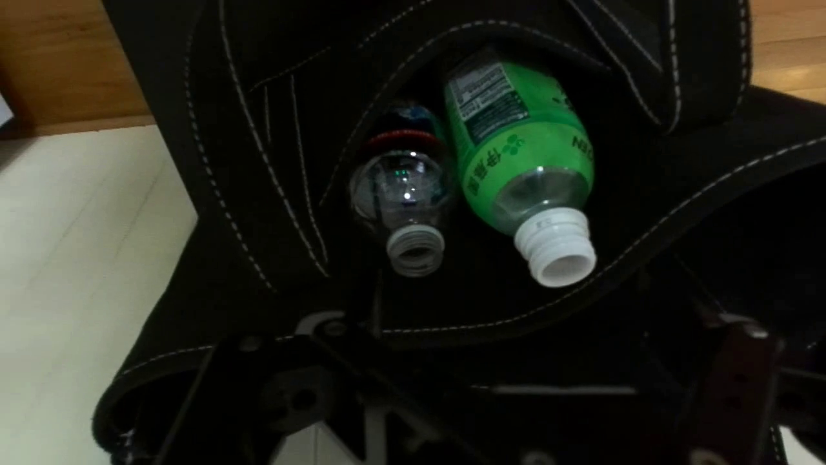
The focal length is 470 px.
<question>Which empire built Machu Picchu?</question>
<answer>The Inca Empire built Machu Picchu.</answer>
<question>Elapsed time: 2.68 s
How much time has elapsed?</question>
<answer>2.68 s</answer>
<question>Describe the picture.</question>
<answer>Two uncapped plastic bottles, one with a green label, rest in an opening of a black fabric item with pale stitching.</answer>
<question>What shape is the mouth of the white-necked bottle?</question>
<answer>Round</answer>
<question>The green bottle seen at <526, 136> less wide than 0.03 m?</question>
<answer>No</answer>
